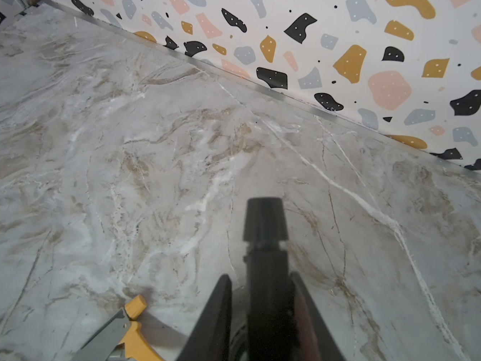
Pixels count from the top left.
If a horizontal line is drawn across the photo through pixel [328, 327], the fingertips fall above it.
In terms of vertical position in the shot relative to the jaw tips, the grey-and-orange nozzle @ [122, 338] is further down.
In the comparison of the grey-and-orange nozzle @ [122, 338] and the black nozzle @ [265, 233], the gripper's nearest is the black nozzle.
